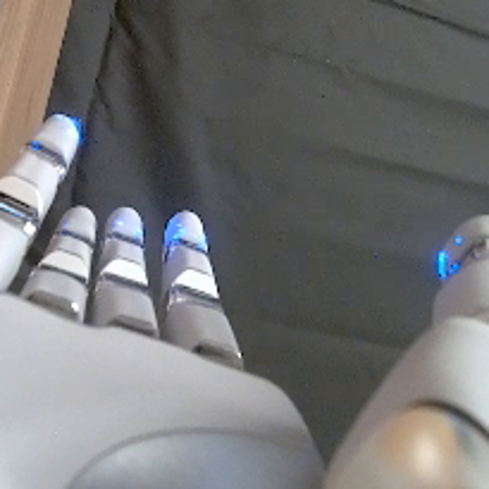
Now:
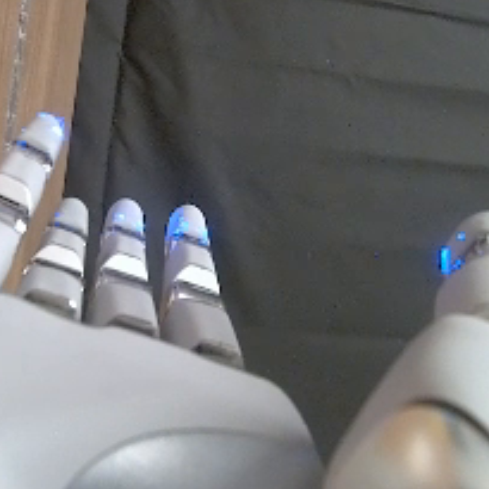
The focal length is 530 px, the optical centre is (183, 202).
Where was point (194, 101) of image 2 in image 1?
[183, 72]
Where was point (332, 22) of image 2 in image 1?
[333, 12]
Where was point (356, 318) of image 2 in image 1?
[320, 314]
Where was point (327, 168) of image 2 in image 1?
[310, 159]
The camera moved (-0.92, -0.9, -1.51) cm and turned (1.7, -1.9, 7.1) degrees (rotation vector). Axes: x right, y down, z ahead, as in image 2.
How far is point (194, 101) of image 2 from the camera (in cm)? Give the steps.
Match in image 1: (183, 72)
Lens distortion: small, but non-square pixels can throw off triangulation
Estimated depth ≈ 62.1 cm
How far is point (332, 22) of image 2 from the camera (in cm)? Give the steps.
Match in image 1: (333, 12)
Lens distortion: small, but non-square pixels can throw off triangulation
Estimated depth ≈ 63.8 cm
